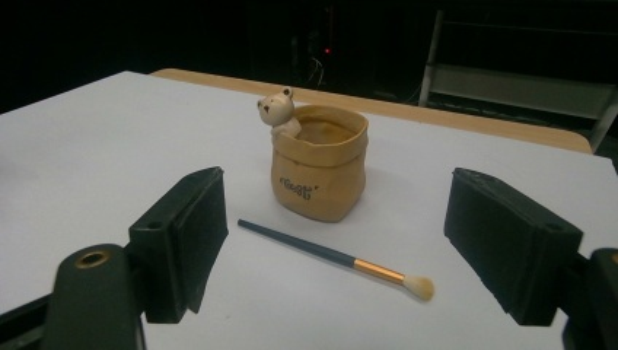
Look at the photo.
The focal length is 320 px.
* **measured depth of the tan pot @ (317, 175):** 24.0 cm
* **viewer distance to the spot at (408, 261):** 23.0 cm
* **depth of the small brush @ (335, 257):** 23.2 cm
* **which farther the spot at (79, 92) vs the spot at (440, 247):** The spot at (79, 92)
